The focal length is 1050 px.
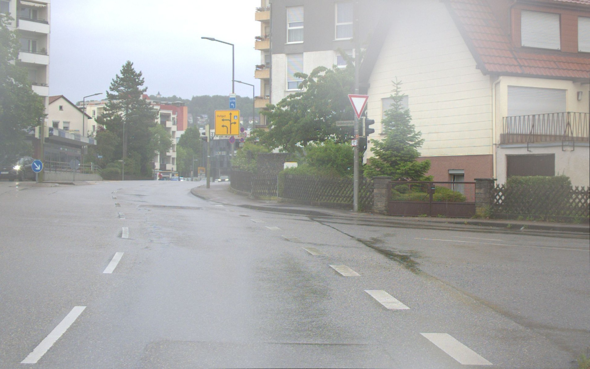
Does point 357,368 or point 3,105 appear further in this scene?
point 3,105

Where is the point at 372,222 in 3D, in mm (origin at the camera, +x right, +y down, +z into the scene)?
(2051, 1057, 27090)

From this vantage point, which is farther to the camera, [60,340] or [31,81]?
[31,81]

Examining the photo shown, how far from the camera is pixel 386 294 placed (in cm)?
1232

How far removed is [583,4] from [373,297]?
2495cm

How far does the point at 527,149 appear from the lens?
31.8 m

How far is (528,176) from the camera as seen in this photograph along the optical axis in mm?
29153

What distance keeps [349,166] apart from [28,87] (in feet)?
146

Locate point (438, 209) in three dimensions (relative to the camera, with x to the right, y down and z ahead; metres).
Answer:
(4.13, 0.81, 30.04)

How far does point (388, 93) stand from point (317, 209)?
8.41 meters

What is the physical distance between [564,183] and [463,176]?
570 centimetres

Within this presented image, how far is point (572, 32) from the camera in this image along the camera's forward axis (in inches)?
1363

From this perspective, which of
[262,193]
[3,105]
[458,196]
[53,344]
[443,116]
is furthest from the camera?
[3,105]

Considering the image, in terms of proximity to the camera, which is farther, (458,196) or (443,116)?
(443,116)

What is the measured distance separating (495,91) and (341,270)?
63.1 feet

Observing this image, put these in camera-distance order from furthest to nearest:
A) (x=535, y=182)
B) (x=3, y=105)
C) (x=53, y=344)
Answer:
(x=3, y=105) > (x=535, y=182) > (x=53, y=344)

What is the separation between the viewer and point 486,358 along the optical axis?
8387 millimetres

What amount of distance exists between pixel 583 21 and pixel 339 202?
33.2 ft

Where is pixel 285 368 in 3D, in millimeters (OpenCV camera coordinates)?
(-60, 1391, 7867)

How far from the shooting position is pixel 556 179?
29151mm

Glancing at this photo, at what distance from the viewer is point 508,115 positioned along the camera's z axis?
3262 cm

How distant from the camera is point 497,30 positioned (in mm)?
33676

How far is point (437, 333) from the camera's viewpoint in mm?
9743
